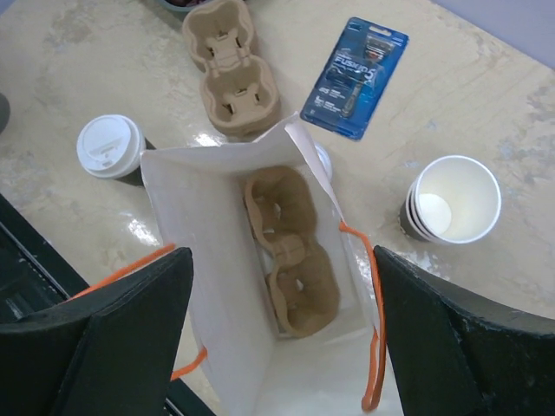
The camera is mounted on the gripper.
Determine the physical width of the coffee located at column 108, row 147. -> Roughly 8.8 centimetres
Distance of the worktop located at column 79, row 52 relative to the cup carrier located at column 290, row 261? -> Roughly 55.1 centimetres
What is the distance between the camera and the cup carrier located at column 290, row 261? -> Roughly 42.5 centimetres
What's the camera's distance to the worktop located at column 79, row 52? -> Roughly 61.2 centimetres
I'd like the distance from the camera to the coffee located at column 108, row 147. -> Roughly 43.1 centimetres
